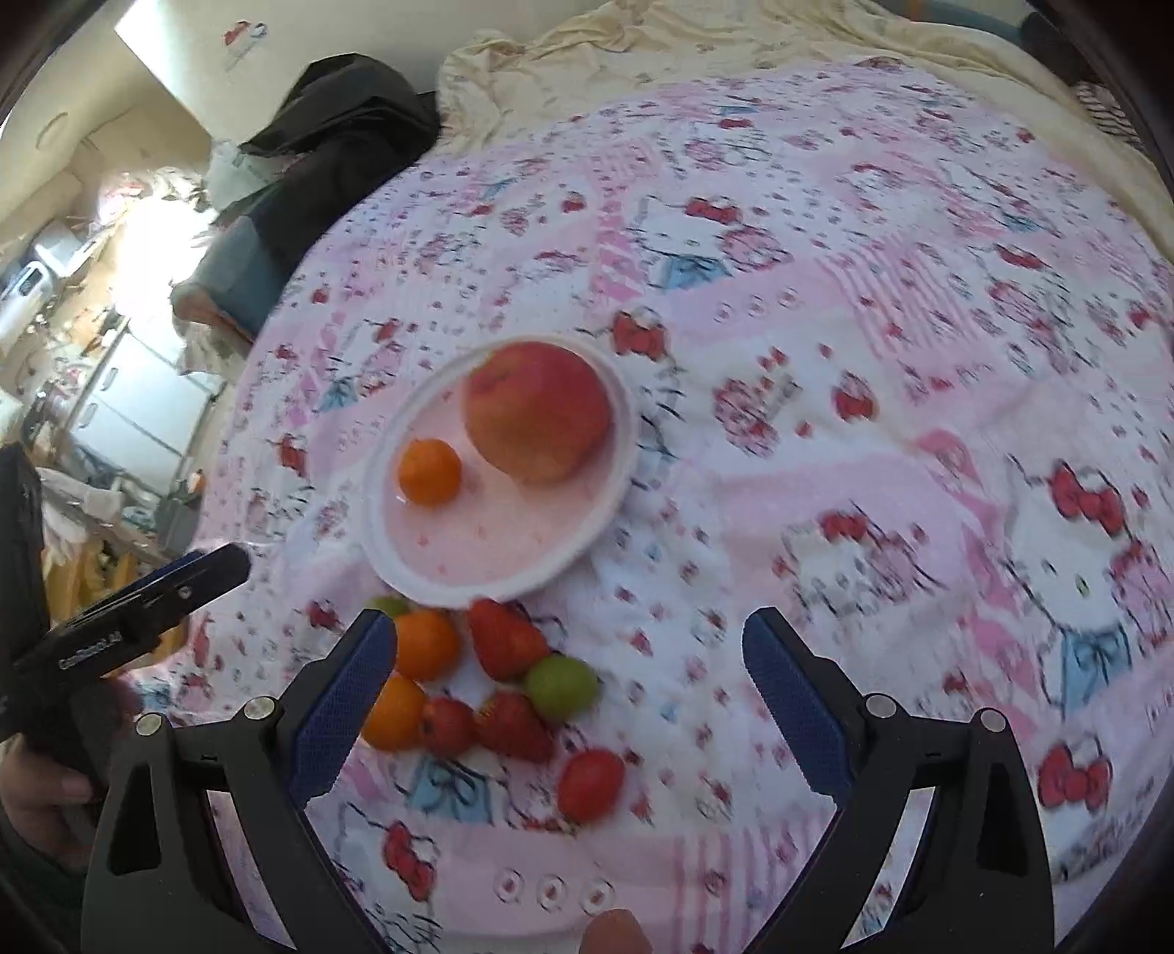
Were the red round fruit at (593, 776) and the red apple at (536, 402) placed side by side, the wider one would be the red apple.
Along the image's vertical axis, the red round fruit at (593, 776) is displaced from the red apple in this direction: down.
